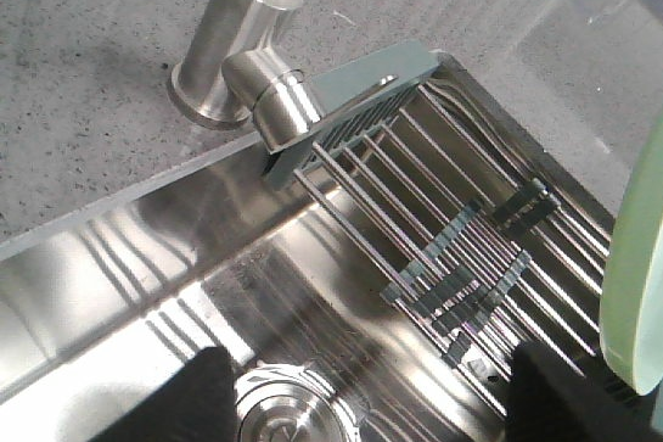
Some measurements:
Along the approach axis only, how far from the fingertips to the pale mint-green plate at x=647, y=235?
129 mm
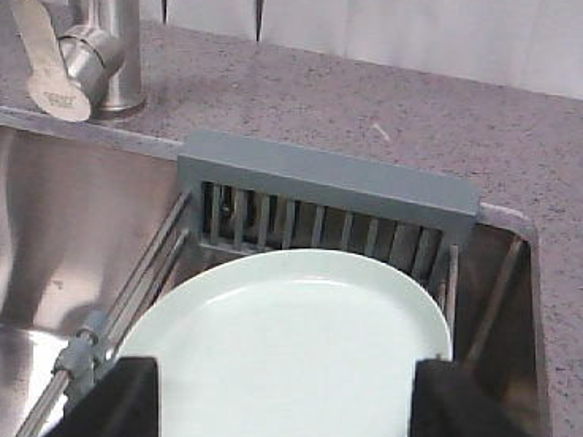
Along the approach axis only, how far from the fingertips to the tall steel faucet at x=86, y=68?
380 mm
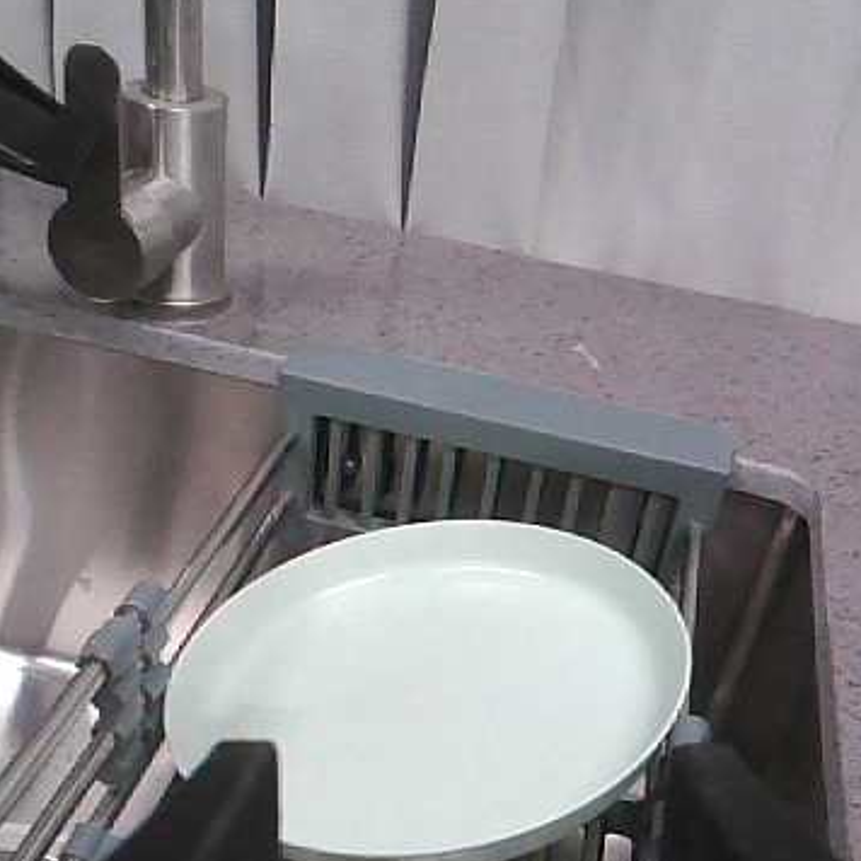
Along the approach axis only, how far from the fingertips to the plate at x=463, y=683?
288 mm
